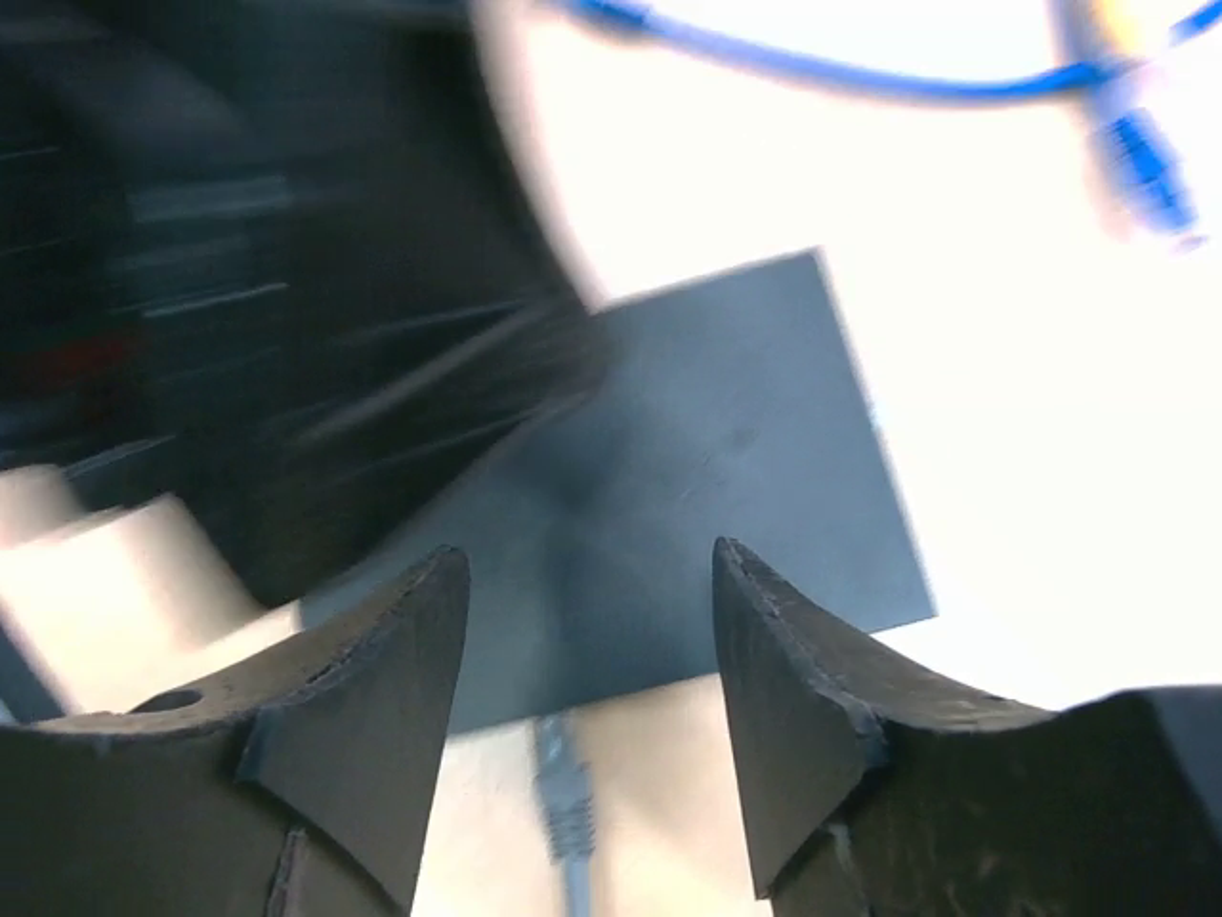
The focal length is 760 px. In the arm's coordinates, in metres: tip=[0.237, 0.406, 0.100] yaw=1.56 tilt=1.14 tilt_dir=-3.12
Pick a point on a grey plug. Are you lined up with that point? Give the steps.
Grey plug: at (560, 765)
Going straight down, the gripper lands at: (608, 584)
Offset right in the image ~ -0.014 m
Offset up in the image ~ -0.044 m
Image right, in the arm's axes = (cos(yaw), sin(yaw)) = (cos(1.56), sin(1.56)) = (0.011, 1.000)
Image up, in the arm's axes = (-sin(yaw), cos(yaw)) = (-1.000, 0.011)
Move = offset right * image right + offset up * image up = -0.014 * (0.011, 1.000) + (-0.044) * (-1.000, 0.011) = (0.044, -0.014) m
Target = tip + move = (0.237, 0.406) + (0.044, -0.014) = (0.281, 0.392) m
Length of the move = sqrt(0.044**2 + (-0.014)**2) = 0.046 m
Lined up (within 0.02 m)? 0.046 >= 0.02, so no
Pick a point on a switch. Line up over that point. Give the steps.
Switch: at (707, 459)
Going straight down, the gripper lands at: (608, 584)
Offset right in the image ~ 0.027 m
Offset up in the image ~ 0.031 m
Image right, in the arm's axes = (cos(yaw), sin(yaw)) = (cos(1.56), sin(1.56)) = (0.011, 1.000)
Image up, in the arm's axes = (-sin(yaw), cos(yaw)) = (-1.000, 0.011)
Move = offset right * image right + offset up * image up = 0.027 * (0.011, 1.000) + 0.031 * (-1.000, 0.011) = (-0.031, 0.027) m
Target = tip + move = (0.237, 0.406) + (-0.031, 0.027) = (0.206, 0.433) m
Length of the move = sqrt((-0.031)**2 + 0.027**2) = 0.041 m
Lined up before the move (within 0.02 m)? 0.041 >= 0.02, so no
